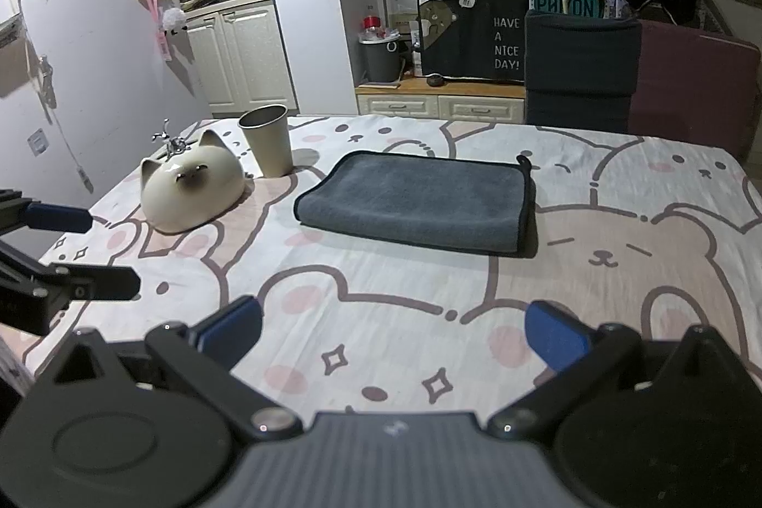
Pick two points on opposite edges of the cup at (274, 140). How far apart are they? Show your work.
Real span ~ 6.5 cm
Edges: (248, 143), (289, 139)
Apparent span = sqrt((289 - 248)**2 + (143 - 139)**2) = 41 px
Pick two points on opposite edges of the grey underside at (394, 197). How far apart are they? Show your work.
Real span ~ 28.1 cm
Edges: (315, 189), (520, 211)
Apparent span = sqrt((520 - 315)**2 + (211 - 189)**2) = 206 px
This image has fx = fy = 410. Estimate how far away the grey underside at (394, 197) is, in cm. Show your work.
Depth = focal length * real span / apparent span = 410 * 28.1 / 206 = 55.9 cm
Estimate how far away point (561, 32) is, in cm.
107.2
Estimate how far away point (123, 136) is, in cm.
101.1
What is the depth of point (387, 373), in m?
0.35
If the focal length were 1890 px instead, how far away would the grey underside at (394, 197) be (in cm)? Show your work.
Depth = focal length * real span / apparent span = 1890 * 28.1 / 206 = 257.8 cm
